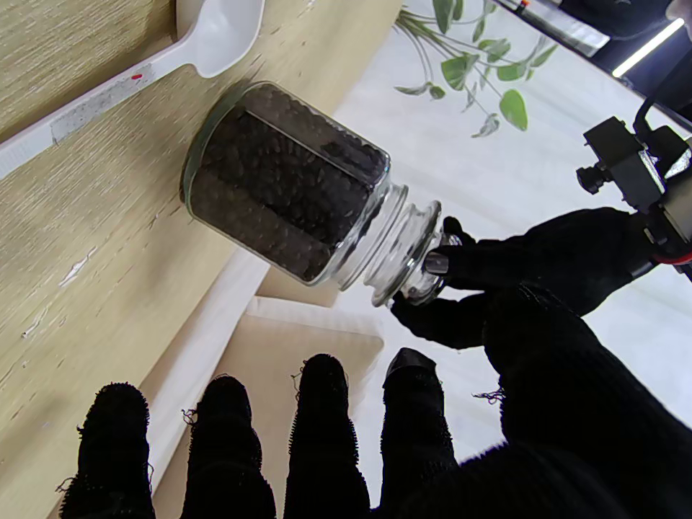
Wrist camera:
Prompt: The jar @ (284, 183) and point (29, 213): distance in millimetres? Format: JSON
Response: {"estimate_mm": 139}

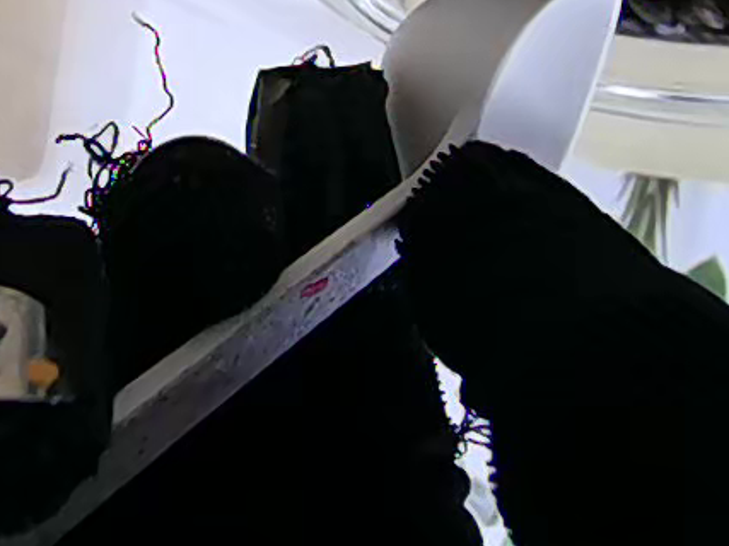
Prompt: Point (219, 115) and point (651, 239): distance in millimetres? Format: JSON
Response: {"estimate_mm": 595}

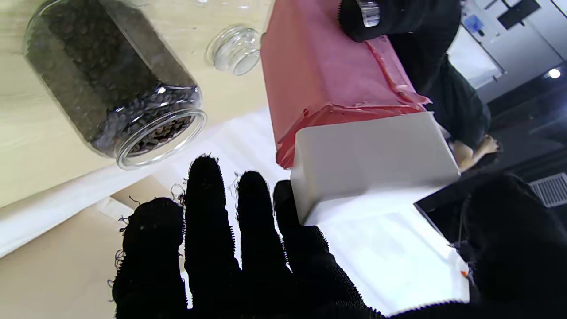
Prompt: The white lid @ (372, 155) and point (158, 130): distance in millimetres? Format: JSON
Response: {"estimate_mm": 223}

